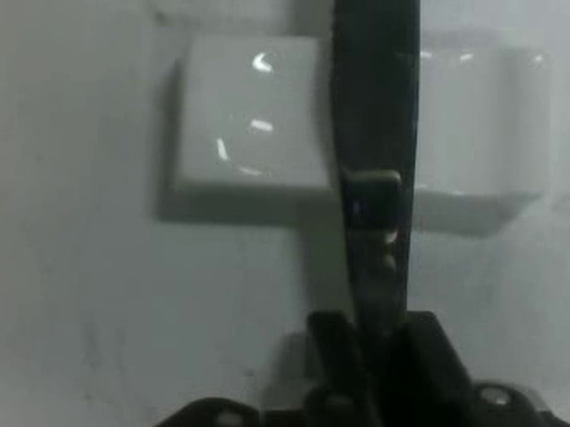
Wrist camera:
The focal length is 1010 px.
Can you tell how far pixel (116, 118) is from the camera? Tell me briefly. About 20.9 centimeters from the camera.
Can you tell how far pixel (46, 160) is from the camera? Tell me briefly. About 20.7 centimeters from the camera.
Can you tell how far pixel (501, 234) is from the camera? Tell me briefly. About 21.3 centimeters from the camera.
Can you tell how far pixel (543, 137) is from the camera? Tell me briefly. About 20.0 centimeters from the camera.
